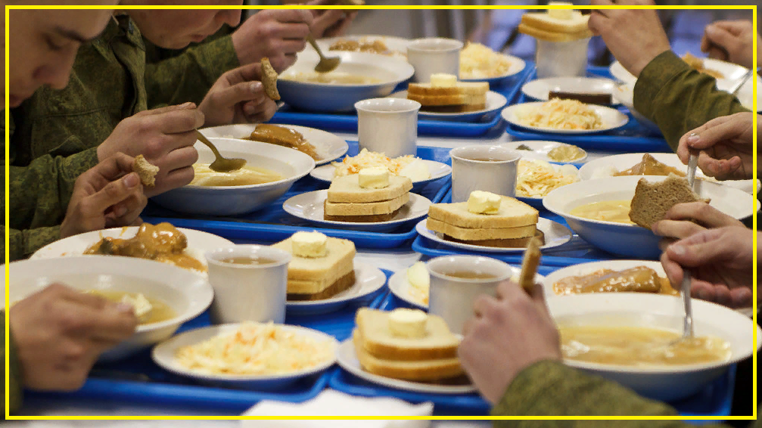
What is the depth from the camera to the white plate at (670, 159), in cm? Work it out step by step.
Edges: (580, 167), (752, 180)
Real span across the line of sight: about 20.8 cm
Span in the image = sqrt((752 - 580)^2 + (180 - 167)^2) = 172 px
Focal length: about 1750 px
Distance = focal length * real span / span in the image = 1750 * 20.8 / 172 = 211.6 cm
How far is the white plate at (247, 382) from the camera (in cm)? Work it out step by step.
Edges: (151, 356), (335, 356)
Real span across the line of sight: about 17.2 cm
Span in the image = 335 - 151 = 184 px
Distance = focal length * real span / span in the image = 1750 * 17.2 / 184 = 163.6 cm
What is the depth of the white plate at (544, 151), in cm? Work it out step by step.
Edges: (501, 144), (586, 158)
Real span across the line of sight: about 11.1 cm
Span in the image = sqrt((586 - 501)^2 + (158 - 144)^2) = 86 px
Distance = focal length * real span / span in the image = 1750 * 11.1 / 86 = 225.9 cm
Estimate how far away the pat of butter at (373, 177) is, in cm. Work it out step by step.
Edges: (358, 177), (389, 177)
Real span across the line of sight: about 3.4 cm
Span in the image = 389 - 358 = 31 px
Distance = focal length * real span / span in the image = 1750 * 3.4 / 31 = 191.9 cm
